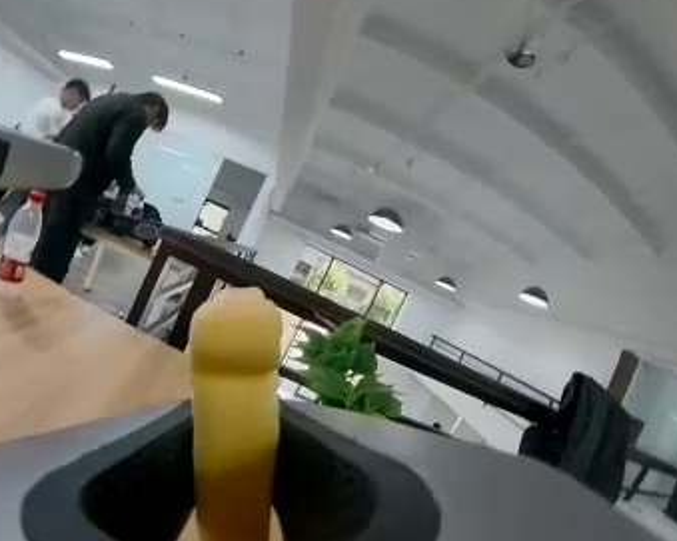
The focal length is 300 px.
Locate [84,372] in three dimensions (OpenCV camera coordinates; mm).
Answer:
(-389, 176, 356)

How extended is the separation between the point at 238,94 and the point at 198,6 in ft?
6.089

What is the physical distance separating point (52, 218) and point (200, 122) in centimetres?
443.3

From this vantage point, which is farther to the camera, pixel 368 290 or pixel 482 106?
pixel 368 290

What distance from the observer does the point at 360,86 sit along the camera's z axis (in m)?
3.801

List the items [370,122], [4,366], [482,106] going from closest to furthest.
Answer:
[4,366]
[482,106]
[370,122]

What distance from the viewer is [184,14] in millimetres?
2953

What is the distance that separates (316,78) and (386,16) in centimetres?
169.9

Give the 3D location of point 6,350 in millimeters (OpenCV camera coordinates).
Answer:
(-468, 132, 261)

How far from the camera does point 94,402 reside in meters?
0.321

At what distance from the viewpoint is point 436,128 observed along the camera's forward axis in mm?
4150

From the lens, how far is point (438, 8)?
7.542ft

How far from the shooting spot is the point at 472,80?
3063 millimetres

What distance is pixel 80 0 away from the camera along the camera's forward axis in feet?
8.275

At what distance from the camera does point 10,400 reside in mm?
209

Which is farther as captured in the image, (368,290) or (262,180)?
(368,290)

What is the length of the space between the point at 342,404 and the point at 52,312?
589 millimetres

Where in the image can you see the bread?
(236, 426)
